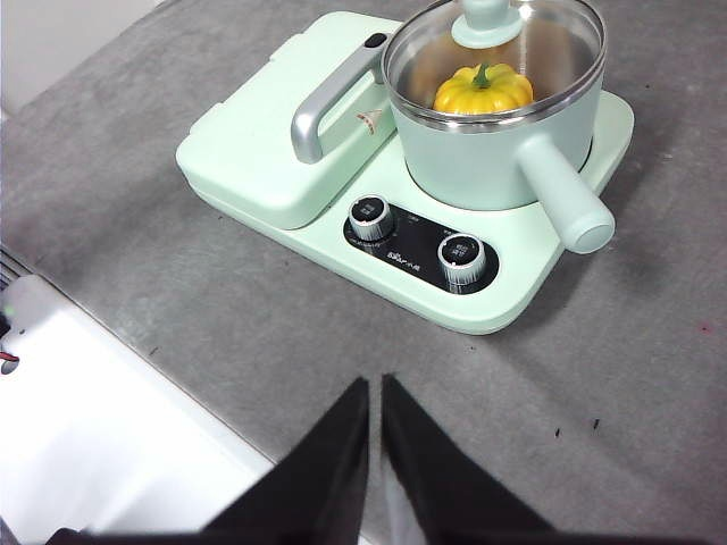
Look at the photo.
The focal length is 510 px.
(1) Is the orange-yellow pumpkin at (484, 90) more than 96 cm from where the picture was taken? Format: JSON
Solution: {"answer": false}
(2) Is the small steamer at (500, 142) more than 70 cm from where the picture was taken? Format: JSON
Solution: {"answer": false}
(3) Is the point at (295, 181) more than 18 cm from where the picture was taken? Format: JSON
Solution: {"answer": true}
